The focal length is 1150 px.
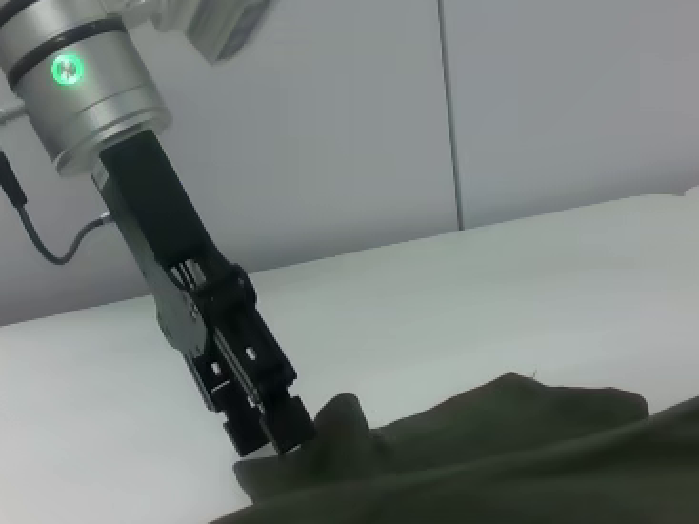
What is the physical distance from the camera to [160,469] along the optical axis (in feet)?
1.813

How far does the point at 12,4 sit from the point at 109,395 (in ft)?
0.864

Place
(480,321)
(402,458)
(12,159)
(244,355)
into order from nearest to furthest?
(244,355)
(402,458)
(480,321)
(12,159)

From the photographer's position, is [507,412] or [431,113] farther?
[431,113]

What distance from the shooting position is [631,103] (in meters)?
0.886

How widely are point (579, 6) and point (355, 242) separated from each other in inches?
9.39

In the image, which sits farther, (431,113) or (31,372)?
(431,113)

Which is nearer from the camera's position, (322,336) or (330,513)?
(330,513)

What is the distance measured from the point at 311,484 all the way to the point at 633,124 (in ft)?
1.623

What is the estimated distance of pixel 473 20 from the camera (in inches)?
33.02

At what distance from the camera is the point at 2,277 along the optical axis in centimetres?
81.2

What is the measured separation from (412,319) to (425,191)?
0.628ft

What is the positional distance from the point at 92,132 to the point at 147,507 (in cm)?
17.6

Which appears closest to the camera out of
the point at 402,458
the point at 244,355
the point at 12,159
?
the point at 244,355

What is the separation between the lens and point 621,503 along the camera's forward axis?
18.13 inches

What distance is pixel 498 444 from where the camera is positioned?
1.725 ft

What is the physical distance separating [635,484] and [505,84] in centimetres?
44.4

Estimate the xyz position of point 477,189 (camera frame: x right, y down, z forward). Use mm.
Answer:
(96, -55, 877)

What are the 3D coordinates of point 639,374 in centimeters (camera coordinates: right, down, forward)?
(14.3, 5.5, 58.5)

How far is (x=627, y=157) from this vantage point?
2.947 feet

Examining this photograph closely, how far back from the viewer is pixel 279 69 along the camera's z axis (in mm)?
817

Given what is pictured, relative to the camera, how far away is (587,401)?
0.552 metres

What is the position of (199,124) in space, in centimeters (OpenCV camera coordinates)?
(-10.7, -9.8, 81.6)
